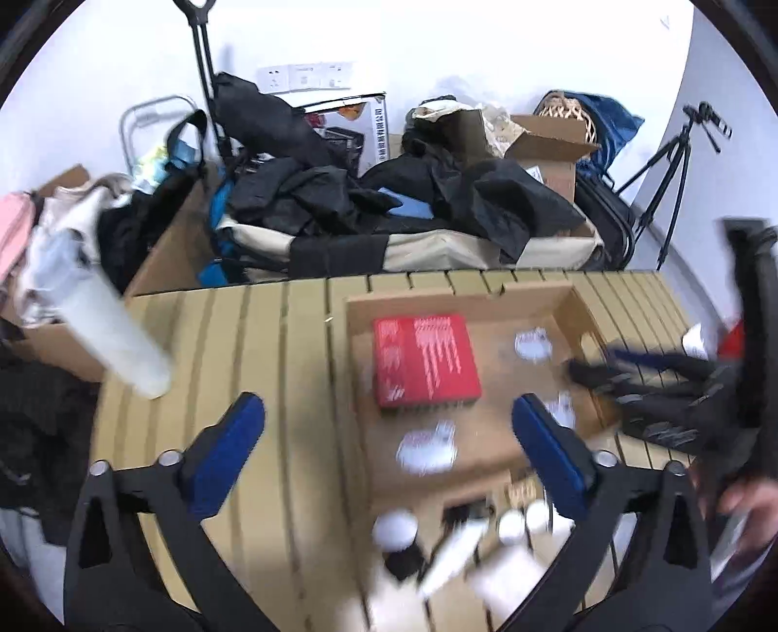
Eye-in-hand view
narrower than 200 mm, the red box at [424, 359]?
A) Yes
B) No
A
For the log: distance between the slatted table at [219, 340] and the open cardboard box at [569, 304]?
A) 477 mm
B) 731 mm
A
